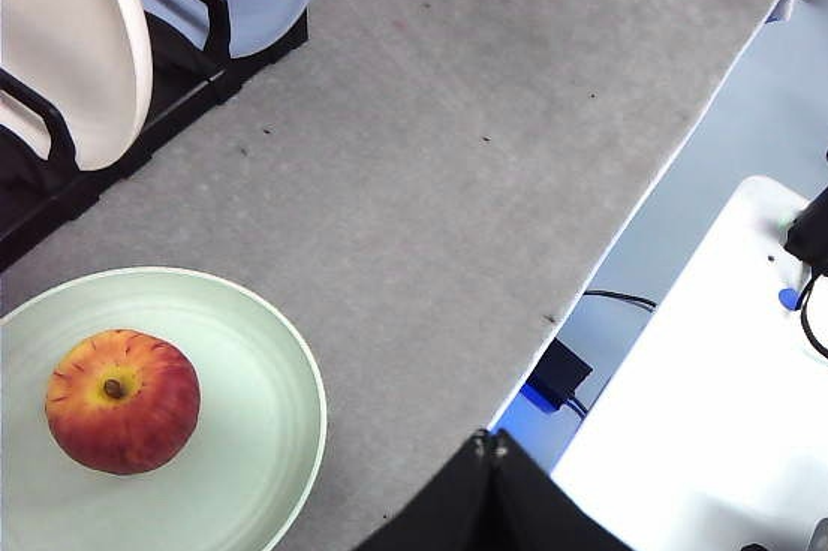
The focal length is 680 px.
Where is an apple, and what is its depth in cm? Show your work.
Position in the image: (125, 390)
Opposite edges: (107, 470), (138, 333)
Size in pixels = √((138 - 107)² + (470 - 333)²) = 140 px
Real size ≈ 6.9 cm
Depth = focal length × real size / size in pixels = 680 × 6.9 / 140 = 33.5 cm
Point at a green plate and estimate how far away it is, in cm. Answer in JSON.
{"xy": [87, 535], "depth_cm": 36.0}
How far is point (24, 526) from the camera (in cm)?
35.4
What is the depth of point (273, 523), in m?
0.367
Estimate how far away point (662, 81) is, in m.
0.614
